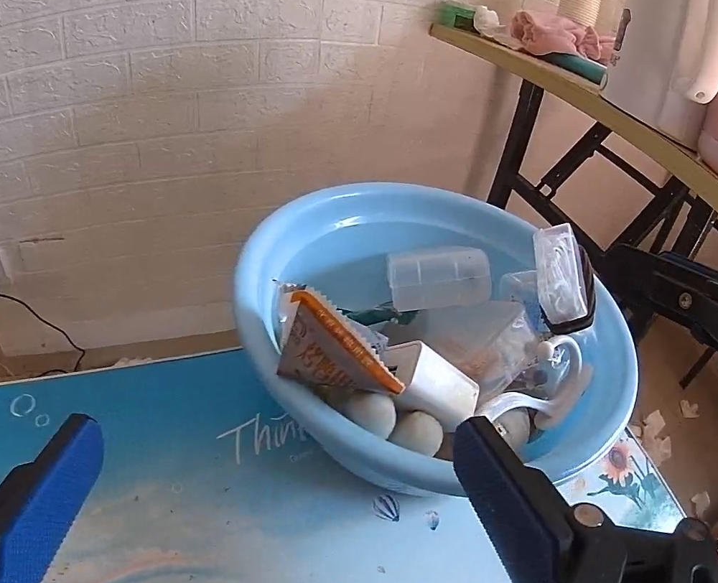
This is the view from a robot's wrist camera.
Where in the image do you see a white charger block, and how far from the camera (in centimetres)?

x=432, y=382, 18.6cm

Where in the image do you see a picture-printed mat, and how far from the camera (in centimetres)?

x=202, y=533, 20.4cm

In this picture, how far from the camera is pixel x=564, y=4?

about 57.0cm

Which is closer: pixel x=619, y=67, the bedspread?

not in this picture

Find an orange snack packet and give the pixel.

x=332, y=353

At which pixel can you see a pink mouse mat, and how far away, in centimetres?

can't see any pink mouse mat

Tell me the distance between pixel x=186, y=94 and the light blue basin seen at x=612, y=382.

about 65.0cm

